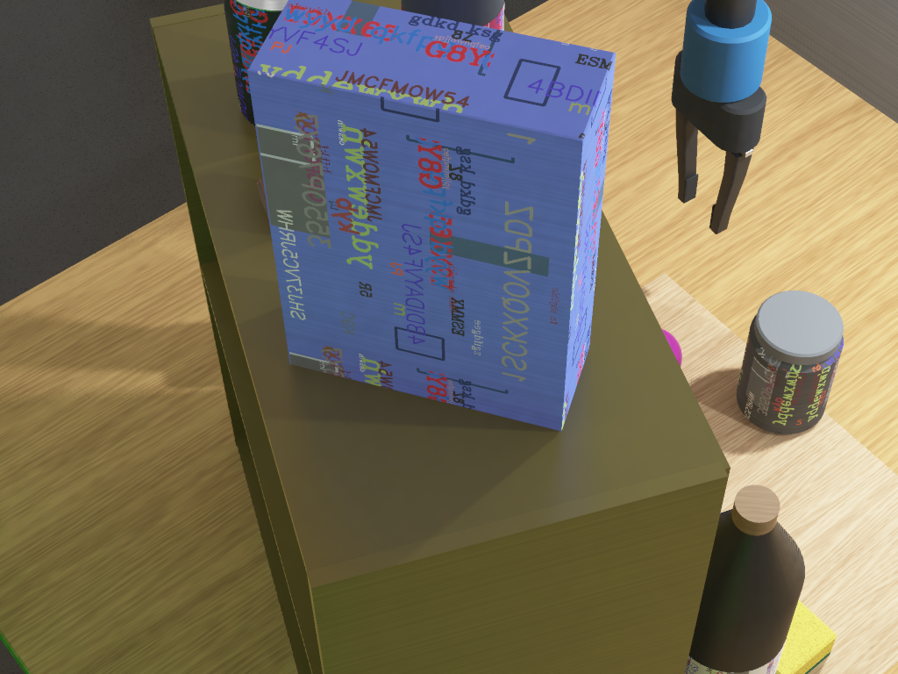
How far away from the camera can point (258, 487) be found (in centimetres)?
143.6

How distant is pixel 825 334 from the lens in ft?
4.591

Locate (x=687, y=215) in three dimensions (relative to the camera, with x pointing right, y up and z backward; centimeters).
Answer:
(24.5, 12.5, -165.2)

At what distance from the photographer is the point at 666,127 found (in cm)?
173.4

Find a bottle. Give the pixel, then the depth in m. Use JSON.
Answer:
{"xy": [747, 590], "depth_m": 1.088}

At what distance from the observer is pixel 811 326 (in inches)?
55.31

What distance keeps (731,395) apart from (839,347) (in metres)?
0.131

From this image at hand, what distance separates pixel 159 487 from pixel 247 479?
0.082 meters

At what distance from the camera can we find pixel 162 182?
2.595 meters

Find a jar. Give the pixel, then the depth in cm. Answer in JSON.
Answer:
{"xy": [790, 362], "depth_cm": 139.4}

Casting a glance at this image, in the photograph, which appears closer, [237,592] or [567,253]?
[567,253]

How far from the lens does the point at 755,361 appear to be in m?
1.422

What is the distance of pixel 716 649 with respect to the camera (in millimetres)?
1137

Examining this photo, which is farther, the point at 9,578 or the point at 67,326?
the point at 67,326

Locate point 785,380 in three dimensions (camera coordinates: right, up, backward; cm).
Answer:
(29.6, -3.8, -141.0)

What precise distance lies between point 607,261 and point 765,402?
0.537m

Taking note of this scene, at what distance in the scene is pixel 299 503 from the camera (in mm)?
850

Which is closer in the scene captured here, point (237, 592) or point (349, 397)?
point (349, 397)

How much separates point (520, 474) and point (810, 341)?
1.989 feet
